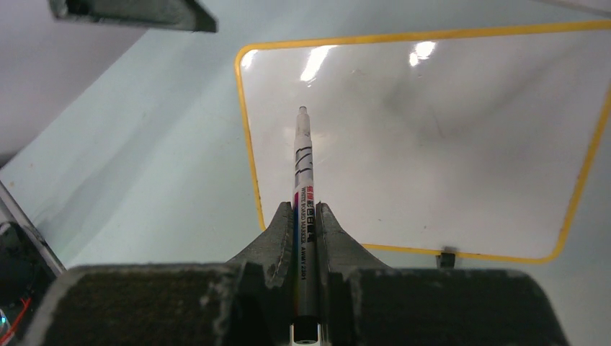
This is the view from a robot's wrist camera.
extra camera distance the spot at (174, 235) compared to the spot at (383, 50) ... 0.18 m
more distant of the spot at (553, 230) / the spot at (420, 244) ... The spot at (420, 244)
the spot at (520, 206) depth value ... 0.23 m
the spot at (576, 250) camera depth ... 0.30 m
depth at the spot at (256, 67) ... 0.28 m
the spot at (520, 206) ↔ the spot at (553, 230) distance ... 0.03 m
